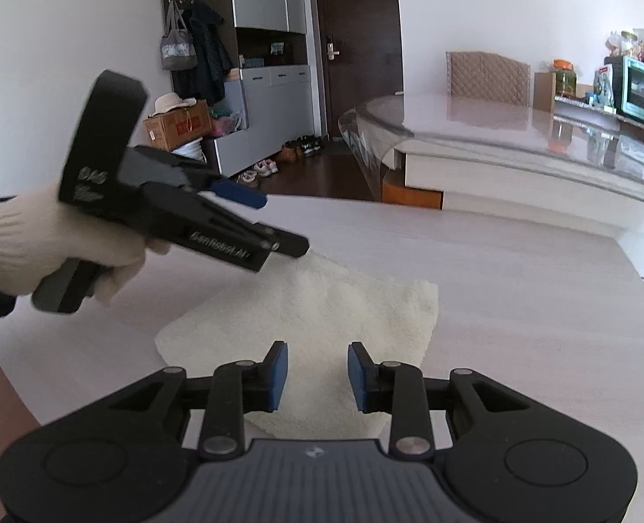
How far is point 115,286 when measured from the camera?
0.20m

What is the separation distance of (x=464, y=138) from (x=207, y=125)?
2.05 meters

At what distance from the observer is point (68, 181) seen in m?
0.13

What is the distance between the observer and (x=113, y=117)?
0.12 m

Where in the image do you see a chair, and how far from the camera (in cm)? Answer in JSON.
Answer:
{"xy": [486, 78], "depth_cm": 120.6}

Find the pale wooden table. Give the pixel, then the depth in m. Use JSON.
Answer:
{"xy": [513, 293], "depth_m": 0.228}

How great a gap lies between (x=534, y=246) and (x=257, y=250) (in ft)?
0.89

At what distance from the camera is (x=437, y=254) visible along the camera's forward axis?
0.29m

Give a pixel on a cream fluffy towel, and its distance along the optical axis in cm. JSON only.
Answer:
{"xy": [340, 302], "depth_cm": 22.1}

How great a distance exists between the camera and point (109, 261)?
17.2cm

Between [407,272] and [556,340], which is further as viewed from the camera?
[407,272]

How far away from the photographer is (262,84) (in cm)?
232.3

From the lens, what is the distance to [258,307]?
227 mm

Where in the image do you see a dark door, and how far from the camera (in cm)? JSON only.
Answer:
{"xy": [358, 50], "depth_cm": 275.2}

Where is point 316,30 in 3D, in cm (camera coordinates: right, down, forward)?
(-5.0, -232.3, 268.7)

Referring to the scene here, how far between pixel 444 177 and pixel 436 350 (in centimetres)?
22.0

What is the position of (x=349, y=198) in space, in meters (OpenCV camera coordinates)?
(0.174, -0.393, 2.029)

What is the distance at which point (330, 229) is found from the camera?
1.118 ft

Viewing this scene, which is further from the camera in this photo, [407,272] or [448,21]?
[448,21]

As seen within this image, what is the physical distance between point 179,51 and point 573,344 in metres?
2.41

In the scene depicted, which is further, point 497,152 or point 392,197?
point 392,197
